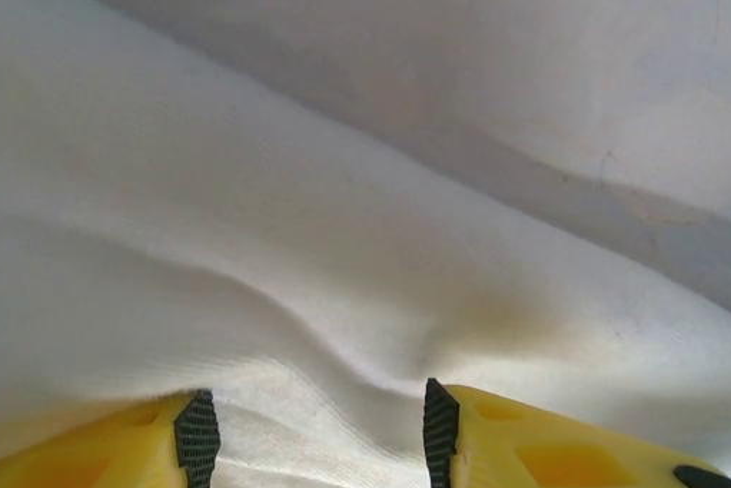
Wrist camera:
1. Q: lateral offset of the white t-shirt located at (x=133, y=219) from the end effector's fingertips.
Roughly 0.024m to the left for the white t-shirt located at (x=133, y=219).
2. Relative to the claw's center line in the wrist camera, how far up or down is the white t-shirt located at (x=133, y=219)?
0.038m up.
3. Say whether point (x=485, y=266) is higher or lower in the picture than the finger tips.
In the picture, point (x=485, y=266) appears higher than the finger tips.
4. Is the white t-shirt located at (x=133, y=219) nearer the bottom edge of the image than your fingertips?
No.
